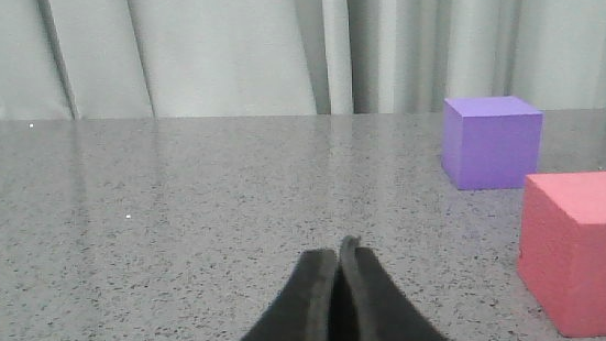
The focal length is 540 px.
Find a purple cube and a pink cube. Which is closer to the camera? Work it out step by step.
Purple cube: pixel (492, 133), depth: about 40.6 cm
Pink cube: pixel (602, 261), depth: about 23.8 cm
Comparison: 23.8 < 40.6
Answer: pink cube
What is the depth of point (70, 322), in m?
0.276
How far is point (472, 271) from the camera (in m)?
0.309
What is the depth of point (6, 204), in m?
0.419
